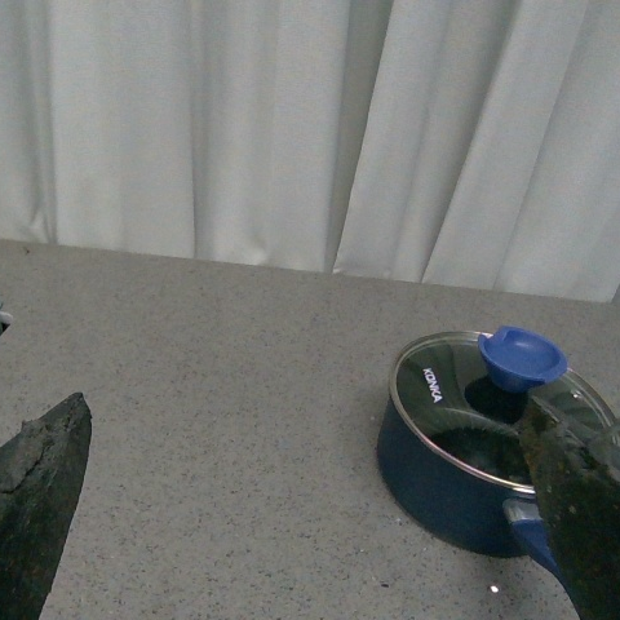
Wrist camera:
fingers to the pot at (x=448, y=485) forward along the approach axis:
17 centimeters
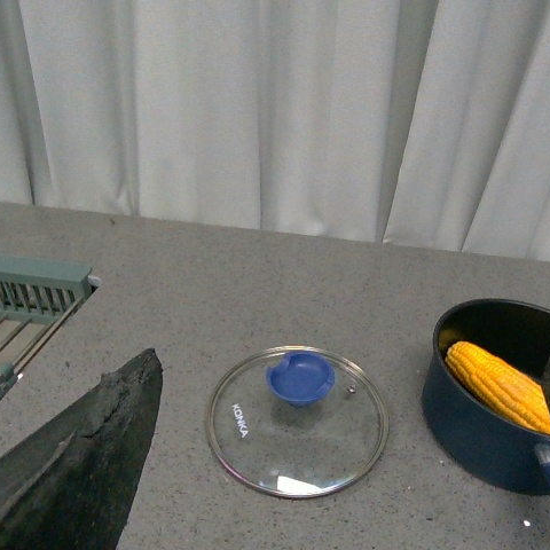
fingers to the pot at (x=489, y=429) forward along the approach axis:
17 centimeters
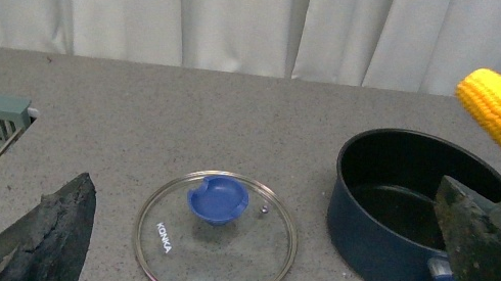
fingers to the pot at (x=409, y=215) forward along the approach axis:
26 centimeters
